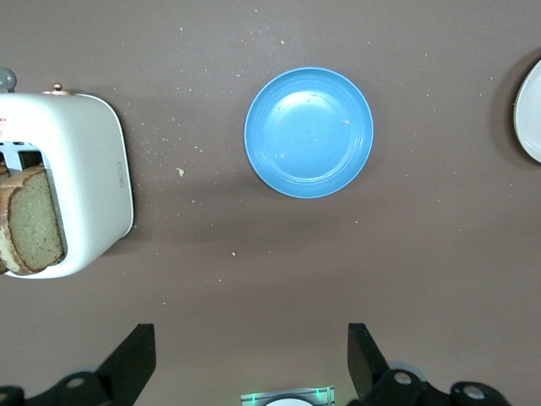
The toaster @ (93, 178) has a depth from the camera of 40.6 cm.
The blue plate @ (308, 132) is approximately 20.0 cm in width.
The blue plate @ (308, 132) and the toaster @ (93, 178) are 31.4 cm apart.
